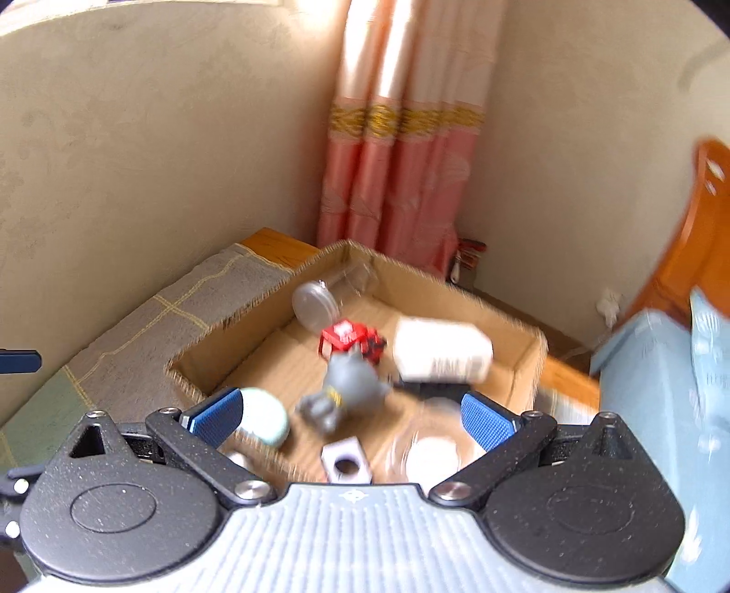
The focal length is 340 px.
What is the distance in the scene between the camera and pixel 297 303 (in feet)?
1.13

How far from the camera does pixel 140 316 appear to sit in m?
0.35

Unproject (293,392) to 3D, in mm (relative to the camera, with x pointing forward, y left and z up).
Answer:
(298, 53, -72)

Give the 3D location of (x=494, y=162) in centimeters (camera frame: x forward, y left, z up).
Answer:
(98.7, -47.3, 50.3)

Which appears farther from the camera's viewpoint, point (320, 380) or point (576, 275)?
point (576, 275)

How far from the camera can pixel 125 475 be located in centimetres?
4.6

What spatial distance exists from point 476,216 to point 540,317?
47.5 centimetres

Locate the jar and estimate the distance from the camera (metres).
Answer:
[317, 301], 0.328 metres

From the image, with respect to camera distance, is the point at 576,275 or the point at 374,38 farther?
the point at 576,275

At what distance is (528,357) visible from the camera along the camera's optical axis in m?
0.33

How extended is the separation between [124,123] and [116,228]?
0.12 meters

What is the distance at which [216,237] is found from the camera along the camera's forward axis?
1.522ft

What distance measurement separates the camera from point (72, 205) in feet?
0.80

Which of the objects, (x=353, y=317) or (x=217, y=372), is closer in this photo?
(x=217, y=372)

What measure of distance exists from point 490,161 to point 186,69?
99.2 cm

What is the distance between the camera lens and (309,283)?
361mm

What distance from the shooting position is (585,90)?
0.69 meters

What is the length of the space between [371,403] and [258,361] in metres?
0.12
